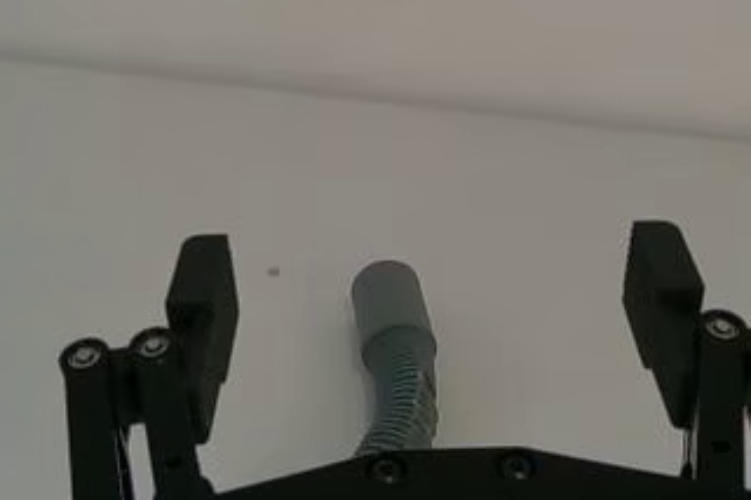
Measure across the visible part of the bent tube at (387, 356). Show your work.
Physical span ~ 2.6 cm
Opposite edges: (360, 358), (435, 354)
Apparent span = sqrt((435 - 360)**2 + (358 - 354)**2) = 75 px
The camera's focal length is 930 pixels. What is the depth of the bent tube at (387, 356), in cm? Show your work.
Depth = focal length * physical span / apparent span = 930 * 2.6 / 75 = 32.2 cm
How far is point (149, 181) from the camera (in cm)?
43.1
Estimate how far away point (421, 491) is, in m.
0.111
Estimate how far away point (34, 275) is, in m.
0.377
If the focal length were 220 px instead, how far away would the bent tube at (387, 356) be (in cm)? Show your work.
Depth = focal length * physical span / apparent span = 220 * 2.6 / 75 = 7.6 cm
